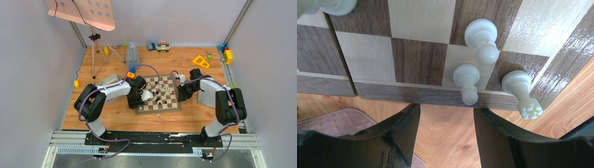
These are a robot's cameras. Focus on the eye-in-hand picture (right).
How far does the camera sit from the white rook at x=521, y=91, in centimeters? The depth is 9.4 cm.
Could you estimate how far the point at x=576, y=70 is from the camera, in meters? Close to 0.102 m.
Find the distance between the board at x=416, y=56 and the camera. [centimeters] It's 9.8 cm away.
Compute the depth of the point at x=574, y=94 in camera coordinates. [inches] 5.7 in.
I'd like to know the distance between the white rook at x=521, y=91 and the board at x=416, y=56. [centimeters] 7.0 cm
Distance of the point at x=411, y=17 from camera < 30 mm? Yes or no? No.
